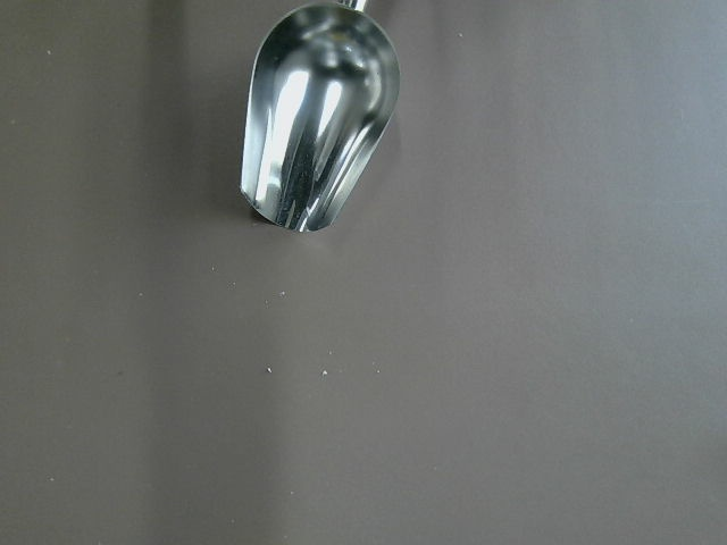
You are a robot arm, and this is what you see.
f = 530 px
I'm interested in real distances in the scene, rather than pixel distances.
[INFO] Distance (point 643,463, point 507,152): 240 millimetres.
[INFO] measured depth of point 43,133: 380 millimetres.
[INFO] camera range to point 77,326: 373 millimetres.
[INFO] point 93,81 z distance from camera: 382 millimetres.
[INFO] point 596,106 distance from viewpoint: 380 millimetres.
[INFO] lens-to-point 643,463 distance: 368 millimetres.
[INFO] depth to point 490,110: 380 millimetres.
